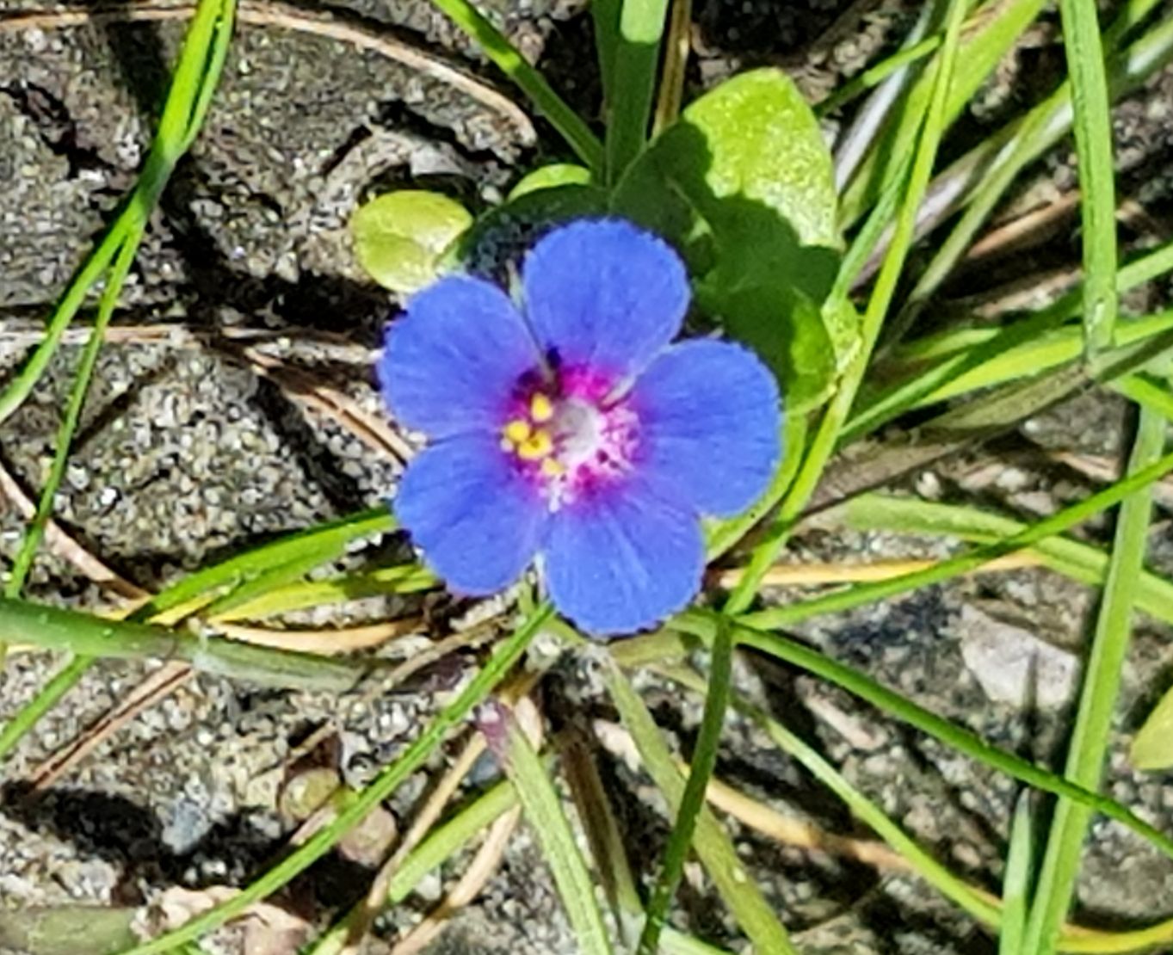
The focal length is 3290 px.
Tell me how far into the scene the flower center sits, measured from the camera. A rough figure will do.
about 10 centimeters

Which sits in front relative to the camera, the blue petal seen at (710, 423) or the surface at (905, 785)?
the blue petal seen at (710, 423)

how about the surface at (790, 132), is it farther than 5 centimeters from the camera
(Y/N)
Y

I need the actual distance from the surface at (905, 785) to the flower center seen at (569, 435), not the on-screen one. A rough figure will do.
about 3 centimeters

